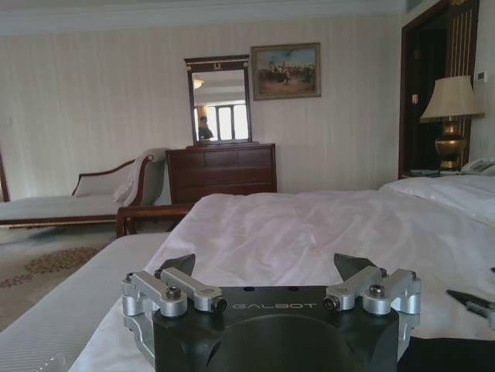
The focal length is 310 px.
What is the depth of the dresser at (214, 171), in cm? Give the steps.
True size ≈ 115.4 cm
Endpoints: (168, 176), (275, 166)
Size in the image = √((275 - 168)² + (176 - 166)²) = 107 px
Distance = focal length · true size / size in the image = 310 · 115.4 / 107 = 334.3 cm
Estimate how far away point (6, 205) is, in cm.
320.8
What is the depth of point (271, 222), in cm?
115.6
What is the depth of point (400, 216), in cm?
114.2
